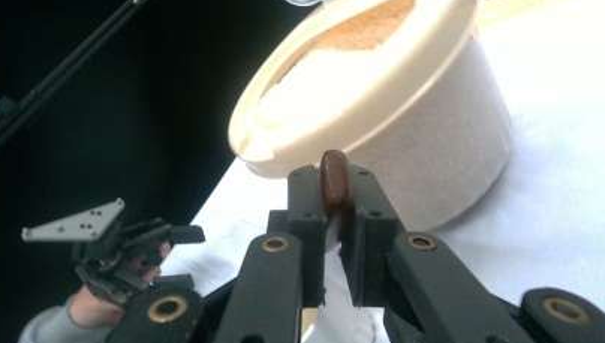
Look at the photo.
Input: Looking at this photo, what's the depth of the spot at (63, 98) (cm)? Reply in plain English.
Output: The image puts the spot at (63, 98) at a depth of 97.8cm.
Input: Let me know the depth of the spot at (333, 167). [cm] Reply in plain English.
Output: From the look of it, the spot at (333, 167) is 9.6cm from the camera.
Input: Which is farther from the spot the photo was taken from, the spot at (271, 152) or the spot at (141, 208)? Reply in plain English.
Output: In terms of distance to the camera, between the spot at (271, 152) and the spot at (141, 208) the larger belongs to the spot at (141, 208).
